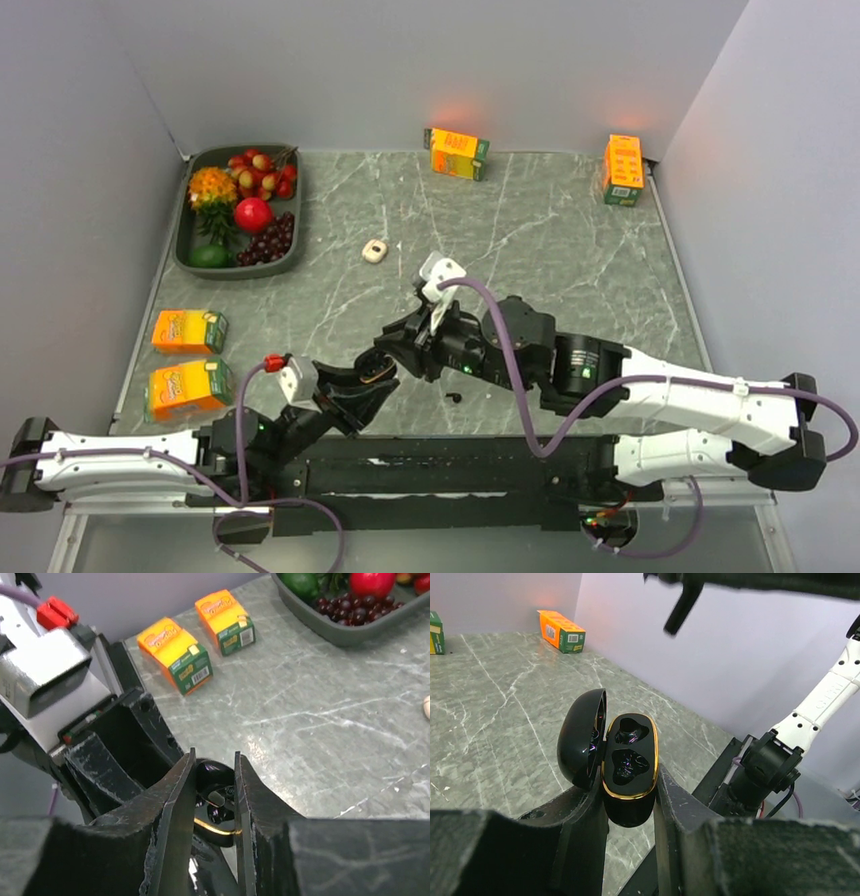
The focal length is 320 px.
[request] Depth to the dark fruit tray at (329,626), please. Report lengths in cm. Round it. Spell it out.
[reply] Fifty-three centimetres
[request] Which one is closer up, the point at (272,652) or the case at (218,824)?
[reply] The case at (218,824)
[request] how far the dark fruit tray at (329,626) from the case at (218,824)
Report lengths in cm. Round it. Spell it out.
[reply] Forty-four centimetres
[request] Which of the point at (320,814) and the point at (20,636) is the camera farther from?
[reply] The point at (320,814)
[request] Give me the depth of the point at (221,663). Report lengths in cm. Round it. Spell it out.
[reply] Sixty centimetres
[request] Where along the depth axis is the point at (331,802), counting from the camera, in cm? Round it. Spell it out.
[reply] Forty-five centimetres
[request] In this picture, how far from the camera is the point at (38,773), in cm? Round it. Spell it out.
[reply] Fifty-six centimetres
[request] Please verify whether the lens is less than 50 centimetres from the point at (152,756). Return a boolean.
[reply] True
